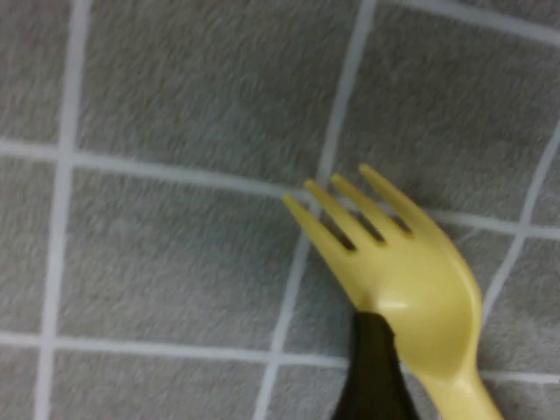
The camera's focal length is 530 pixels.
(1) For this image, determine the depth of the small yellow plastic fork at pixel column 411, row 271.
Solution: approximately 12.6 cm
(2) What's the range from the camera to point column 552, row 378?
Solution: approximately 16.0 cm
(3) how far is it point column 34, row 108 to the small yellow plastic fork at pixel column 411, row 271
Solution: approximately 9.1 cm
